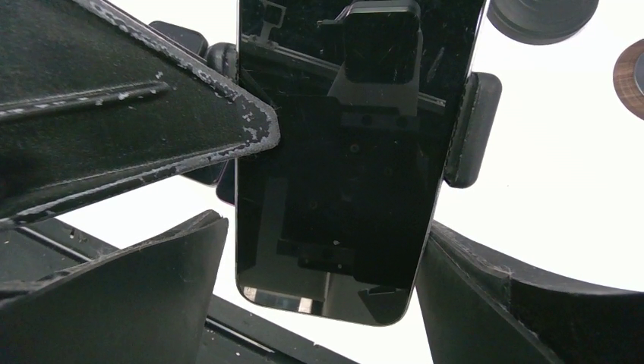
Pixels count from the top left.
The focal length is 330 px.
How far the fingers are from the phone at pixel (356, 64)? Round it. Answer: Approximately 3 inches
